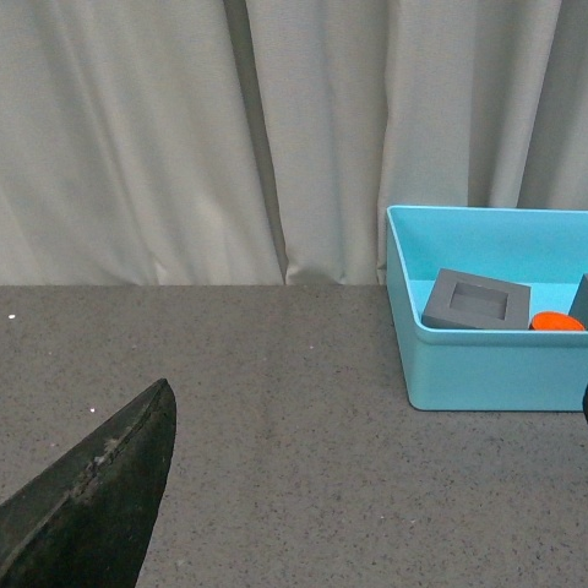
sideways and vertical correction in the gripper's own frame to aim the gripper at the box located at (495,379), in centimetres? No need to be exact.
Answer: Right: 14 centimetres / down: 20 centimetres.
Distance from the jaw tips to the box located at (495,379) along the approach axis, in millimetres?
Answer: About 254 millimetres.
